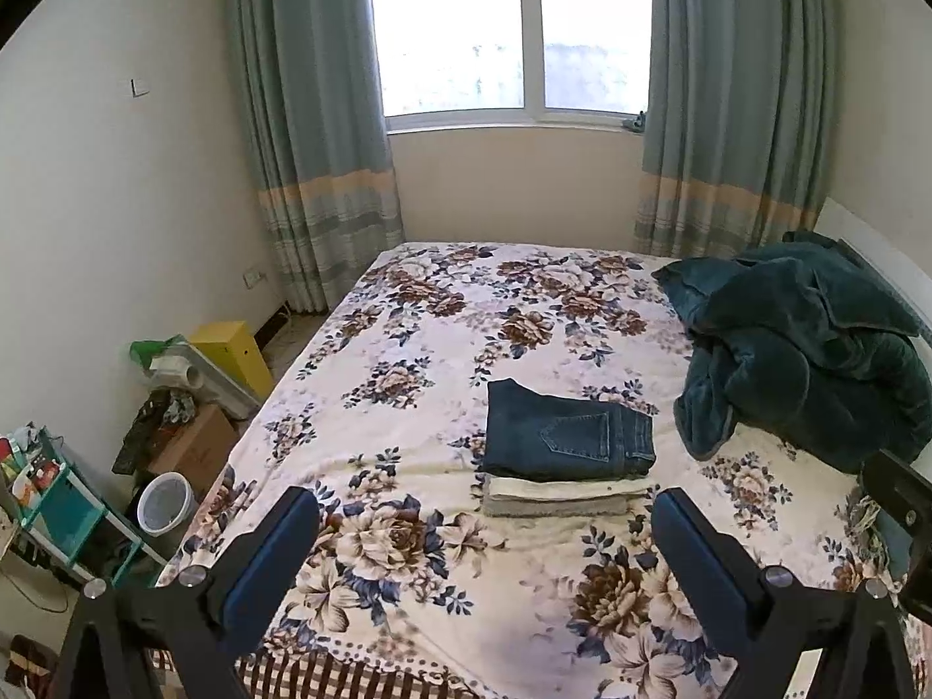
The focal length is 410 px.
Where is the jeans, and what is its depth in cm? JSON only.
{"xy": [540, 437], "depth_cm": 71.4}
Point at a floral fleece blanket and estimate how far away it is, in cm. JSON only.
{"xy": [562, 622], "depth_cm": 57.9}
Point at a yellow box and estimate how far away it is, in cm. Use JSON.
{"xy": [228, 344], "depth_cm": 148.0}
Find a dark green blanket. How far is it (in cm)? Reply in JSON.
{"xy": [804, 350], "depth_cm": 72.9}
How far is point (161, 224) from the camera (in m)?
1.23
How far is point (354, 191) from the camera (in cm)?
170.8
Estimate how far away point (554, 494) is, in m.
0.67
